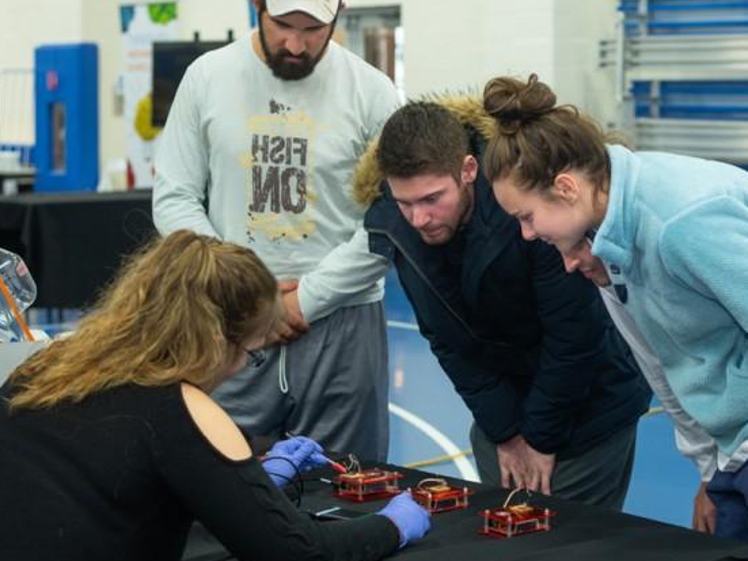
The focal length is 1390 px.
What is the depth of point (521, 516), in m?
2.072
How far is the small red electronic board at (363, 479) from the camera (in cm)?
227.9
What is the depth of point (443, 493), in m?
2.197
